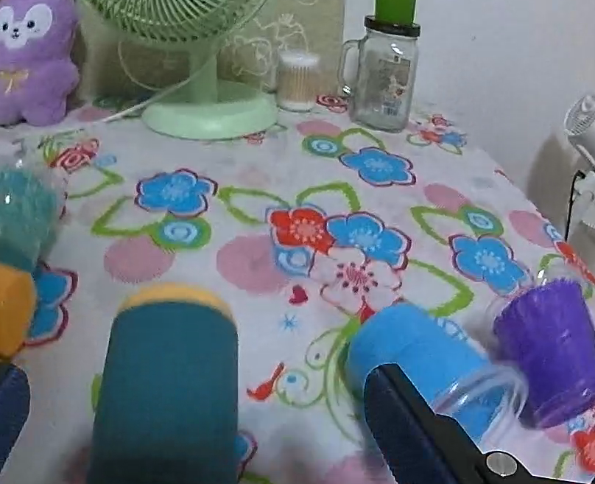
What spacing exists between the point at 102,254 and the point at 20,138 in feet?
0.929

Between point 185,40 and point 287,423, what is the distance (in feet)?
1.252

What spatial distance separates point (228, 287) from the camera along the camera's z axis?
31.2 centimetres

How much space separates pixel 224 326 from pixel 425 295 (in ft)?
0.564

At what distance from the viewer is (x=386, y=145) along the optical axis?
21.39 inches

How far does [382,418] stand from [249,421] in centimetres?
14.4

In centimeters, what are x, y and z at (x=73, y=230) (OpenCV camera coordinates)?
(-18.4, -0.9, 34.1)

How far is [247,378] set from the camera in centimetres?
25.2

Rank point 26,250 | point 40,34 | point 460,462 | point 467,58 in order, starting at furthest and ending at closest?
point 467,58 → point 40,34 → point 26,250 → point 460,462

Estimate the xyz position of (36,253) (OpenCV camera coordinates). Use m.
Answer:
(-0.183, 0.008, 0.282)

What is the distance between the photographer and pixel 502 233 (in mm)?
413

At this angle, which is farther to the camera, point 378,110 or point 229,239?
point 378,110

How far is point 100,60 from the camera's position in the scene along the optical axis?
58.0 centimetres

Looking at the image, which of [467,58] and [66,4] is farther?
[467,58]

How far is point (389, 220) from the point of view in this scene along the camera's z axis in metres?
0.404

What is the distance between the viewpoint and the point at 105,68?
0.590 metres

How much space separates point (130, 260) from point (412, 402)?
10.71 inches

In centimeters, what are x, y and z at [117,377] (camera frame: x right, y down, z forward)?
(-7.8, 6.1, 18.3)

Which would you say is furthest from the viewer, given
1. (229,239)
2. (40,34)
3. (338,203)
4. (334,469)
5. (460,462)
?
(40,34)

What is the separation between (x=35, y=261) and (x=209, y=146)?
256 millimetres

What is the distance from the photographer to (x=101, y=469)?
15.4 cm

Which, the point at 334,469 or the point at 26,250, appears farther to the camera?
the point at 26,250

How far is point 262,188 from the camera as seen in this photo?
16.83 inches
